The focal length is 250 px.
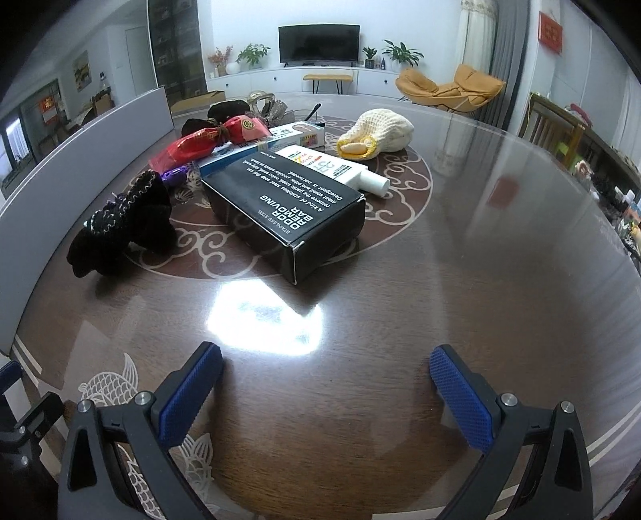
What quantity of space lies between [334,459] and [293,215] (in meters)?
0.116

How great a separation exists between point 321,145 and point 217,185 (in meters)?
0.148

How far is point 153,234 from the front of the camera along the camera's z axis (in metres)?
0.139

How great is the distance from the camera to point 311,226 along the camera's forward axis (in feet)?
0.384

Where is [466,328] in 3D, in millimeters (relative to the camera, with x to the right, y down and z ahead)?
(79, 30, 118)

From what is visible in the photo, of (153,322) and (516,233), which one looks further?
(516,233)

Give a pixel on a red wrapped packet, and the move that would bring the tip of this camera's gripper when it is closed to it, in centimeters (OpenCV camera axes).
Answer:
[212, 138], offset (-10.1, -15.9, 5.3)

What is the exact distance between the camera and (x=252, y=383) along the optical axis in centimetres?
10.3

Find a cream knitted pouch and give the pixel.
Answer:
(381, 132)

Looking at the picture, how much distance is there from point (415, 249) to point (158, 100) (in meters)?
0.485

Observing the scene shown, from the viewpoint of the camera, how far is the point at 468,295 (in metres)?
0.131

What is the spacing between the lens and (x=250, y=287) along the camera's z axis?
136 millimetres

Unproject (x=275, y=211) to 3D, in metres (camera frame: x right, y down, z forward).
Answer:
(-0.025, -0.032, 0.123)

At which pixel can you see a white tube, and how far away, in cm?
(341, 170), 18.4 cm

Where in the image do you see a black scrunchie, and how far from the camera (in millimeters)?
[124,224], 123 millimeters

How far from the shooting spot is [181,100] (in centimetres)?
202.9

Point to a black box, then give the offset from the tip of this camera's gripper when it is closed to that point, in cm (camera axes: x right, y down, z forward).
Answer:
(289, 216), offset (-1.9, -6.6, -0.8)

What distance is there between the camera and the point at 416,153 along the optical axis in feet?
0.814

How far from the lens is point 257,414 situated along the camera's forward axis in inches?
3.69

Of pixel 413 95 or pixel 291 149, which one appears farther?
pixel 413 95

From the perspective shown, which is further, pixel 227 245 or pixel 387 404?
pixel 227 245

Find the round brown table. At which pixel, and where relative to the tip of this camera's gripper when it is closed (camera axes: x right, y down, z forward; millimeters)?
[441, 280], offset (70, -33, 9)

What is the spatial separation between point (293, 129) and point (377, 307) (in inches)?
8.25
